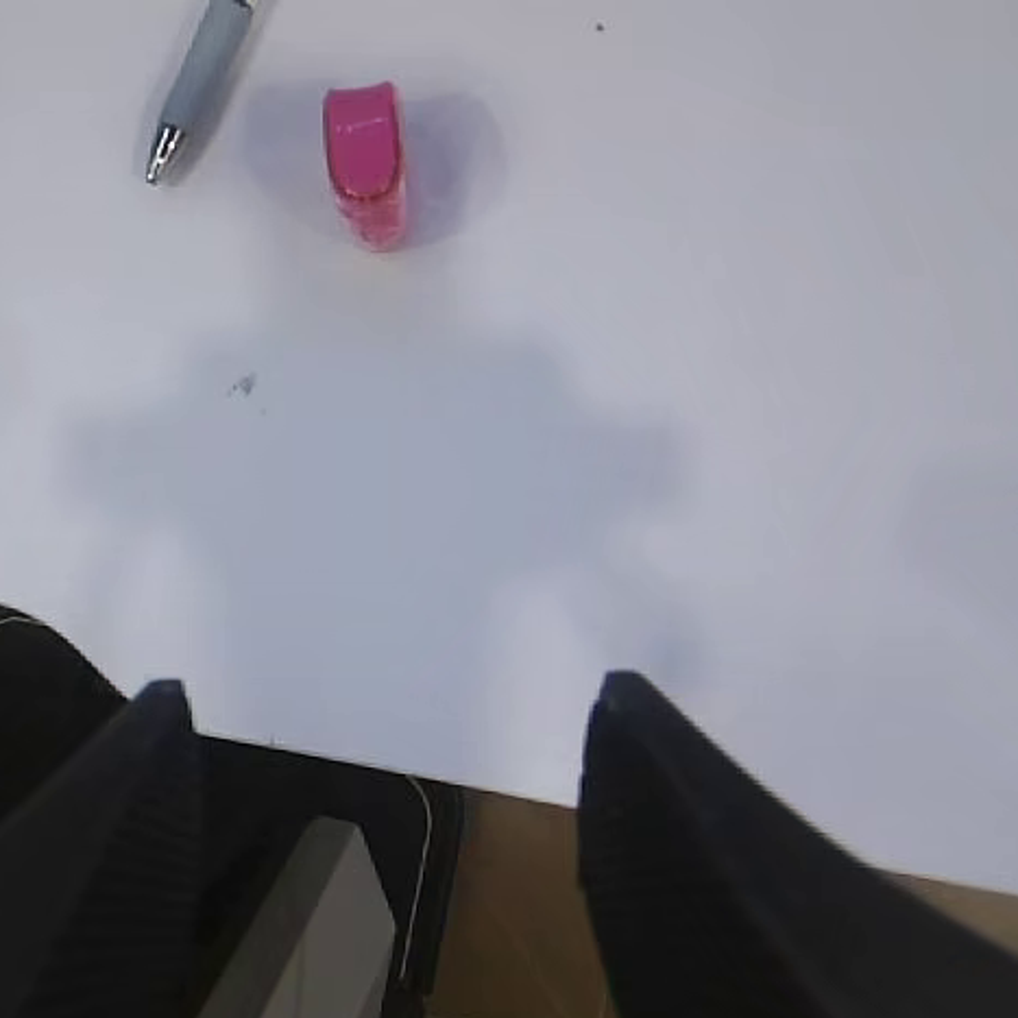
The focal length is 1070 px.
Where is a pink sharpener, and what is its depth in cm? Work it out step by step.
Pixel: (367, 158)
Edge pixels: (359, 90), (374, 248)
Apparent size = sqrt((374 - 359)**2 + (248 - 90)**2) = 159 px
Physical size ~ 4.1 cm
Depth = focal length * physical size / apparent size = 1070 * 4.1 / 159 = 27.6 cm
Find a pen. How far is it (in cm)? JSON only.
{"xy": [182, 118], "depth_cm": 29.7}
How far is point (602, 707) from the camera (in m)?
0.109
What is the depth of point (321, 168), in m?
0.303
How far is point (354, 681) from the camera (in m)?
0.293
